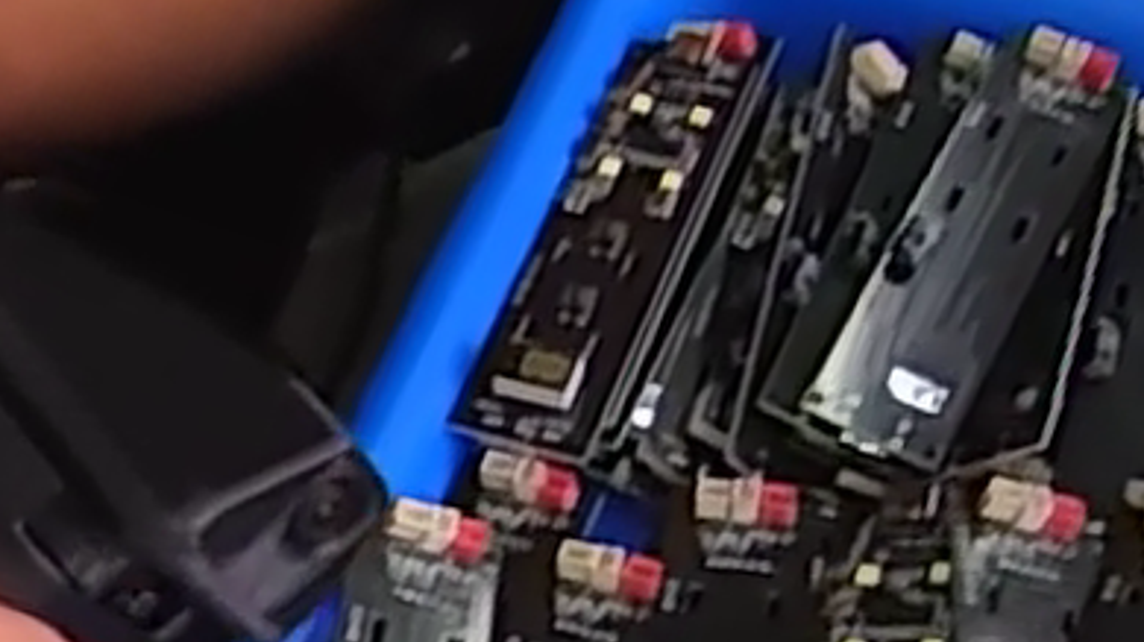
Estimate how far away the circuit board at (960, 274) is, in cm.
33.1
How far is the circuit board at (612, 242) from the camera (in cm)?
33.4
